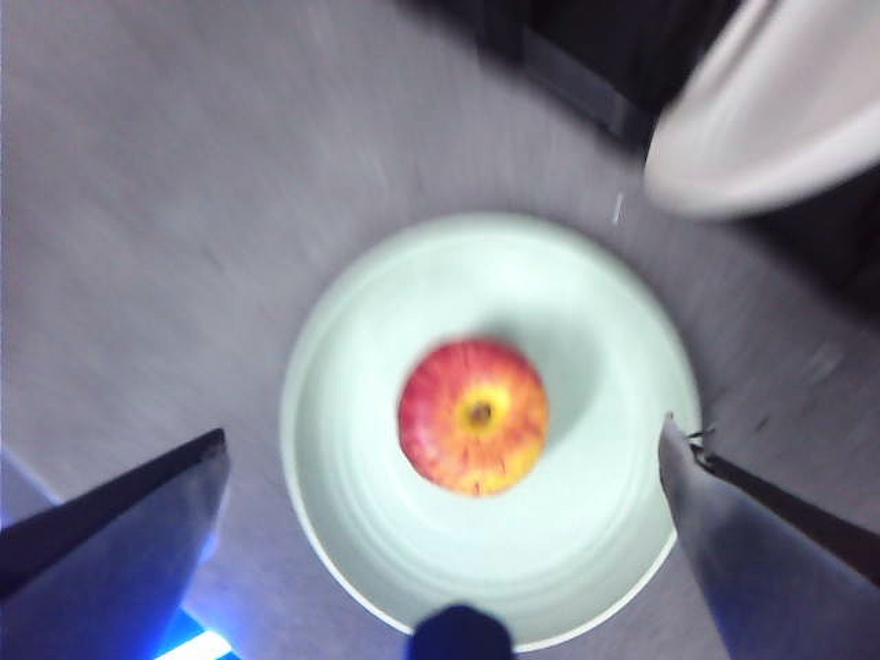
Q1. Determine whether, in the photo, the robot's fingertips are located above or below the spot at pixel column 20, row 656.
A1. above

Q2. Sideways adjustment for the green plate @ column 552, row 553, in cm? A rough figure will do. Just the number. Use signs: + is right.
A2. +5

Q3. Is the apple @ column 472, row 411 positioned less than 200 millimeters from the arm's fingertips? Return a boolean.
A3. true

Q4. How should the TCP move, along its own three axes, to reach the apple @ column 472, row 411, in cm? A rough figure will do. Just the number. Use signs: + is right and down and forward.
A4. [+1, +5, +11]

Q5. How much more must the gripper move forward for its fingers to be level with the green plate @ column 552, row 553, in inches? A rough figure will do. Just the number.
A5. 5

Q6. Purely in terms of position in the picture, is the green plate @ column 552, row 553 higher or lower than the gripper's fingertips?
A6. lower

